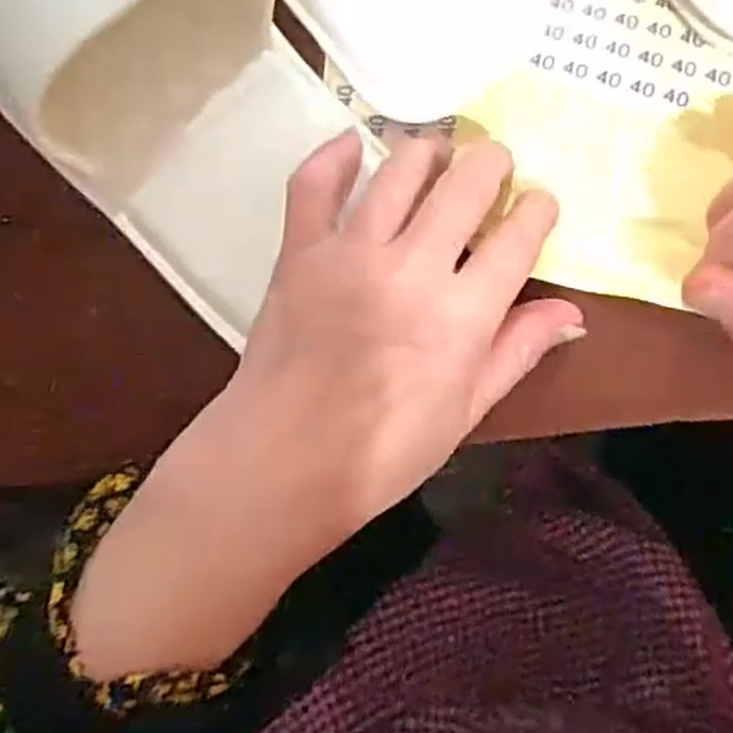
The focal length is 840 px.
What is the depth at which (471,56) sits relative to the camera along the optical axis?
1.051 feet

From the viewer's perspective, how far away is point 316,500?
0.261m

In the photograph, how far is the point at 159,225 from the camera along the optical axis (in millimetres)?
319

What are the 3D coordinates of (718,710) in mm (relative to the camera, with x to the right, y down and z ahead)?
(182, 169, 452)

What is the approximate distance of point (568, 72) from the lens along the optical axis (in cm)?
31.3

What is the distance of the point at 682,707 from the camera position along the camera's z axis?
45.7 cm

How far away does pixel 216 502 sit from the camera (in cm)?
26.5

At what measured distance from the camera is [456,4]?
323mm

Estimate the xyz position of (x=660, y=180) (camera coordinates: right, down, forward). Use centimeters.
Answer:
(11.4, -7.2, 30.5)

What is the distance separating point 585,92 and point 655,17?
0.045 m

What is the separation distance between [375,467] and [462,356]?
42 mm

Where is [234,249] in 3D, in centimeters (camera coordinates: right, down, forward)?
(-4.7, -4.6, 31.6)

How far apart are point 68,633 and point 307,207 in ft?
0.457

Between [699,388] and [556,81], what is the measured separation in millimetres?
130

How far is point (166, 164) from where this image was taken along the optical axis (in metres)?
0.322

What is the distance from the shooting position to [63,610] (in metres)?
0.277
